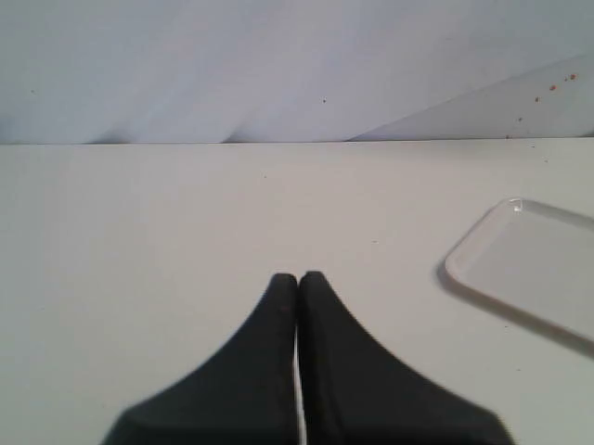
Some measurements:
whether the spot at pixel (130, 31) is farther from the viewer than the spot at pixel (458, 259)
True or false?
True.
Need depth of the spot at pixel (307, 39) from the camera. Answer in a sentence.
Seen from the camera, the spot at pixel (307, 39) lies at a depth of 625 millimeters.
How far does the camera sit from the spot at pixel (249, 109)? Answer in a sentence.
The depth of the spot at pixel (249, 109) is 685 millimeters.
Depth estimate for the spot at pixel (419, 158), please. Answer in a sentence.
The spot at pixel (419, 158) is at a depth of 649 millimeters.
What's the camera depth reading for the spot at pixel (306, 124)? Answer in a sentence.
Seen from the camera, the spot at pixel (306, 124) lies at a depth of 698 millimeters.
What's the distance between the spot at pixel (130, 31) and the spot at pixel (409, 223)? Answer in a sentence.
In the real scene, the spot at pixel (130, 31) and the spot at pixel (409, 223) are separated by 441 millimeters, point to point.
